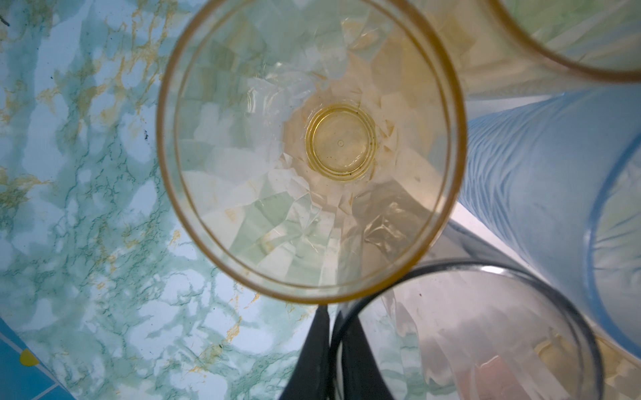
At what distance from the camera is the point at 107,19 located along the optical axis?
195 mm

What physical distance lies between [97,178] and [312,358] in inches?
11.41

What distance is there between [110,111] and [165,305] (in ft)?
0.648

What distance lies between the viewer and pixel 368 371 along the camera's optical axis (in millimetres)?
62

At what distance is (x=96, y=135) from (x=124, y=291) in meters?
0.163

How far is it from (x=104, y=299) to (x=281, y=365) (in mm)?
217

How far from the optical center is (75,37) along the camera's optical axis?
0.201 meters

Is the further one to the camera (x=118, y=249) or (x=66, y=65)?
(x=118, y=249)

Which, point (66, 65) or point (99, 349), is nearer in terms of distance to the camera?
point (66, 65)

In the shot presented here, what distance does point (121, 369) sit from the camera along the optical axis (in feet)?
0.913

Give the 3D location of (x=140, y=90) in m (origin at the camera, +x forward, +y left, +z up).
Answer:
(0.205, 0.175, 0.084)

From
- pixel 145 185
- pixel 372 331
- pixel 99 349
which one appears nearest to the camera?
pixel 372 331

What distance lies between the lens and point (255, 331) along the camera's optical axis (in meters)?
0.248

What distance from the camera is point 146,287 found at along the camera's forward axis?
9.87 inches

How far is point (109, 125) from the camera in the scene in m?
0.215

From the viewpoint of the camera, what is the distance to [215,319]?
25.0 cm

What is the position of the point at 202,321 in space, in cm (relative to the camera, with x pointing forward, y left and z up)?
(25.3, 14.5, -14.1)
